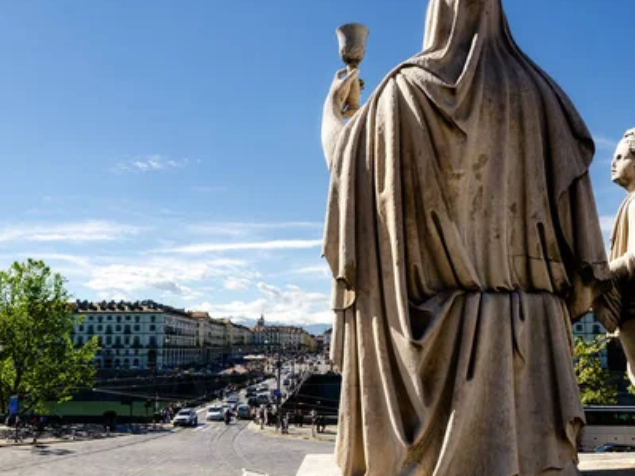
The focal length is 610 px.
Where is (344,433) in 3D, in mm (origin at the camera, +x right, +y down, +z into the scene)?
(133, 962, 2959)

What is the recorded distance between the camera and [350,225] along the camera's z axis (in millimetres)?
3103

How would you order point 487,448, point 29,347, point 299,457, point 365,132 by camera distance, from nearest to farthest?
point 487,448 < point 365,132 < point 299,457 < point 29,347

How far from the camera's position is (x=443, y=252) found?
10.0 ft

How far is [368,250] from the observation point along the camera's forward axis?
123 inches

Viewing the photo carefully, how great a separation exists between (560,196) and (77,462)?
24361mm

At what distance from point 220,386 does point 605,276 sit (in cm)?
7902

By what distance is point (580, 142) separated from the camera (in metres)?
3.31

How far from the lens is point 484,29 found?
339cm

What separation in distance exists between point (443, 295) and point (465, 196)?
0.52 metres

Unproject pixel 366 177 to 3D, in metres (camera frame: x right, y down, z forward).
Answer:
(0.26, -0.31, 3.21)

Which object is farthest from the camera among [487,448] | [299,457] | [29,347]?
[29,347]

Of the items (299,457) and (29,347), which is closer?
(299,457)

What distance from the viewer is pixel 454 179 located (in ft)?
10.3

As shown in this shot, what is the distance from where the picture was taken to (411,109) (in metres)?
3.15

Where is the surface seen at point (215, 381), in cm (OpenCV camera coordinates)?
(-1323, 1861, 7809)

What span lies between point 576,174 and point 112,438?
32625 millimetres

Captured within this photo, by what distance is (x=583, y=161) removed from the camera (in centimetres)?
328

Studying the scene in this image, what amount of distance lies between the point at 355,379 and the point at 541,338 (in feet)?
3.07

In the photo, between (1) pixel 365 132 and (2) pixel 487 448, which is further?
(1) pixel 365 132

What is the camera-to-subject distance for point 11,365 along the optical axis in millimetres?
34821

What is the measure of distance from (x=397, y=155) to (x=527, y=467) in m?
1.60
